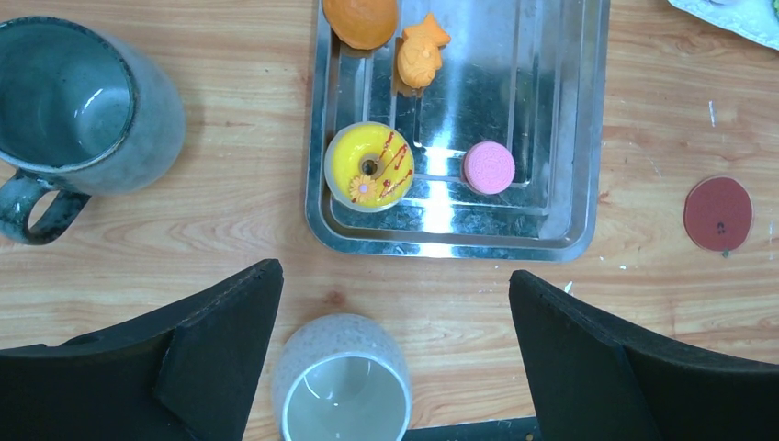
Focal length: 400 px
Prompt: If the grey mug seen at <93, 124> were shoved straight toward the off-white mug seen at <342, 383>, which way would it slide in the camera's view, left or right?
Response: right

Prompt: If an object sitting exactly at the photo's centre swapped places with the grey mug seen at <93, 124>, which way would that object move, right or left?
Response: left

